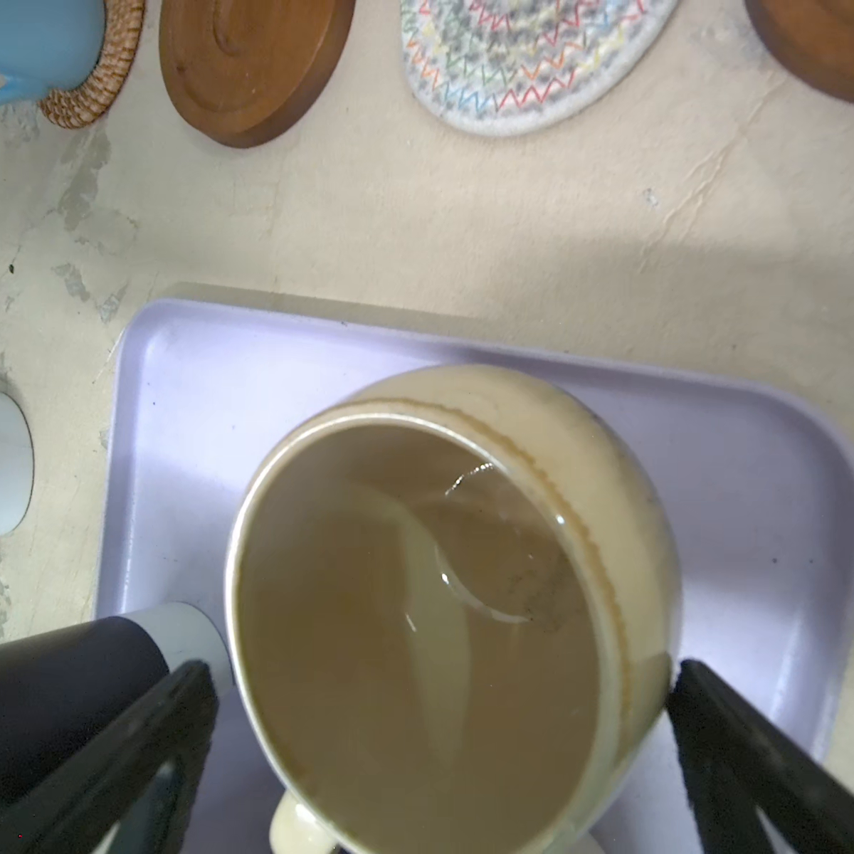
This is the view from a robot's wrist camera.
The up/down offset of the brown wooden coaster at (248, 55) from the tool axis, in the tool frame, is 13 centimeters up.
The sideways correction needed to align the end effector with the brown wooden coaster at (248, 55) is 9 centimeters to the left.
Along the gripper's pointing direction, the brown wooden coaster at (248, 55) lies ahead of the fingertips by 20 centimeters.
